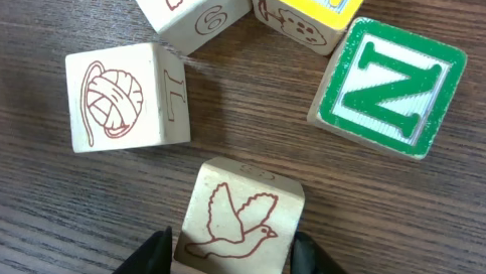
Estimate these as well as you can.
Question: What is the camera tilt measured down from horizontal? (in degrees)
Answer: 83

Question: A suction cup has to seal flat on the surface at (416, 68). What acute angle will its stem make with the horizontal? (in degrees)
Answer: 87

